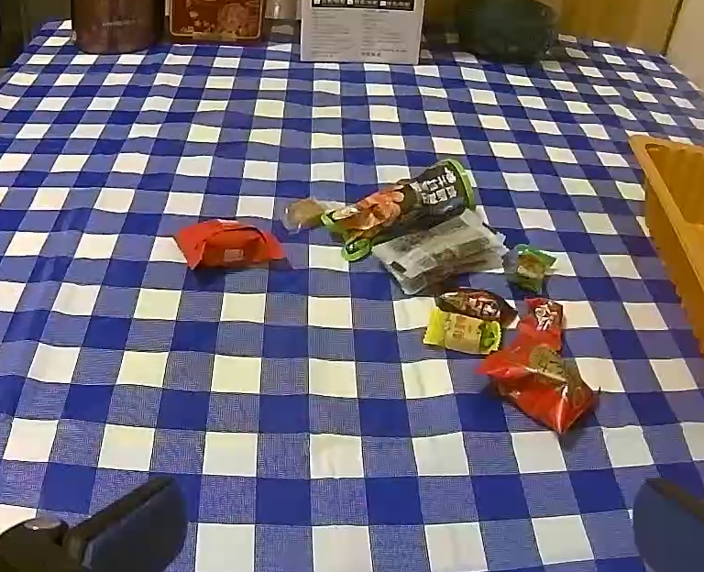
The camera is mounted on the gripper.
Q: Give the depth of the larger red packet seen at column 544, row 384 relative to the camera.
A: 36.2 centimeters
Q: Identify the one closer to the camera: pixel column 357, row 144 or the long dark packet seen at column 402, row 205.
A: The long dark packet seen at column 402, row 205
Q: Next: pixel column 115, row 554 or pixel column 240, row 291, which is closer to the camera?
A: Pixel column 115, row 554
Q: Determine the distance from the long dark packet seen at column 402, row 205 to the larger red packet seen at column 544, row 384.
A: 17.6 centimeters
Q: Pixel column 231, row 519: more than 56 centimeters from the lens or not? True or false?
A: False
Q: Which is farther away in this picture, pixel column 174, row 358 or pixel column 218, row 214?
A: Pixel column 218, row 214
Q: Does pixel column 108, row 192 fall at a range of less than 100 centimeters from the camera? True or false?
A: True
